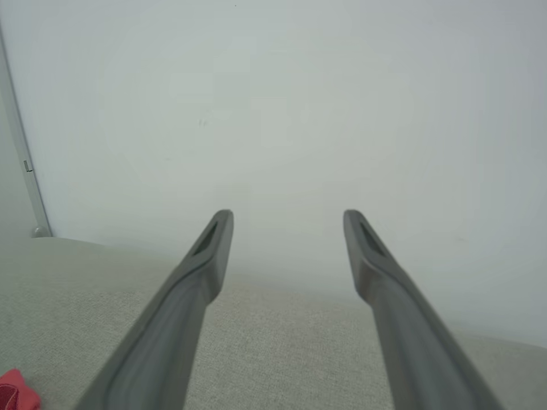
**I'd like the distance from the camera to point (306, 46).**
49.9 cm

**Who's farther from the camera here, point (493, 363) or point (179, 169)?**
point (179, 169)

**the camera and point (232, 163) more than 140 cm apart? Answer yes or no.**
no

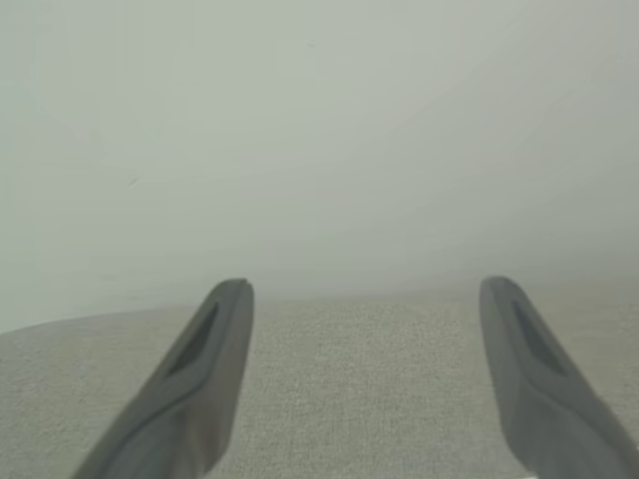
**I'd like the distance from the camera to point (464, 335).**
35.9 cm

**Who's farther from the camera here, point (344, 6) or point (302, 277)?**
point (302, 277)

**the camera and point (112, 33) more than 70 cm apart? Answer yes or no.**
no

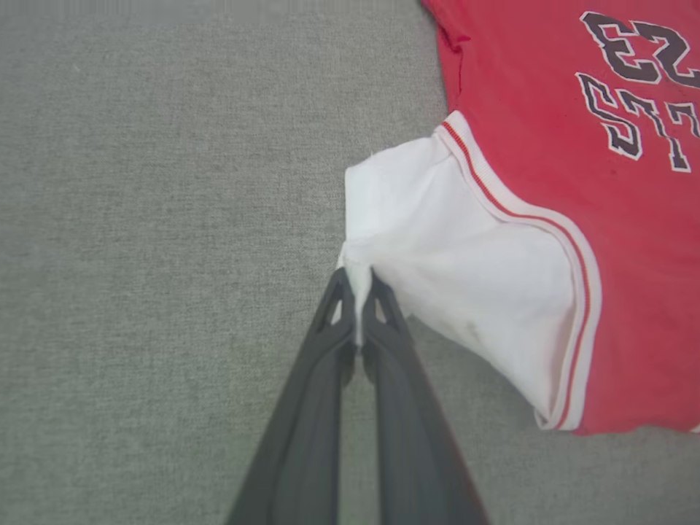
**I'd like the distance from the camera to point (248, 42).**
21.2 cm

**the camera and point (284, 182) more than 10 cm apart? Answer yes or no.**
yes

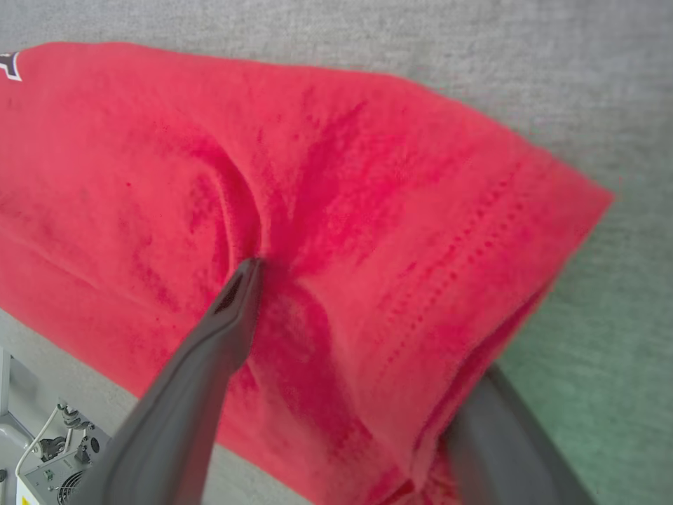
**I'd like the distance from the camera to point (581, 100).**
6.8 cm

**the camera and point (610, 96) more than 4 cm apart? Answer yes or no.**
yes

